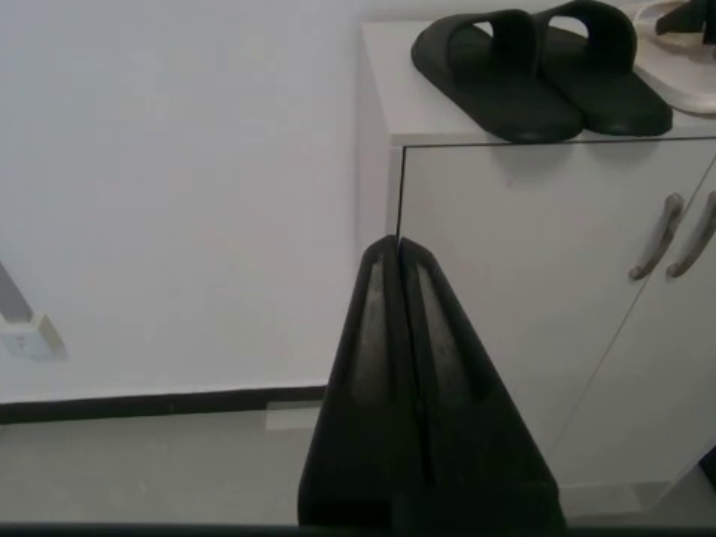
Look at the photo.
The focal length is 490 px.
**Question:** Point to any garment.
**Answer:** no garment visible

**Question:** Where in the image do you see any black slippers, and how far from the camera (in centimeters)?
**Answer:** (537, 67), 34.3 centimeters

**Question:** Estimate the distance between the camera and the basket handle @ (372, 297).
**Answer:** not visible

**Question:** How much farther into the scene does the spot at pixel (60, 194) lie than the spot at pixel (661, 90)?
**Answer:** 24.4 centimeters

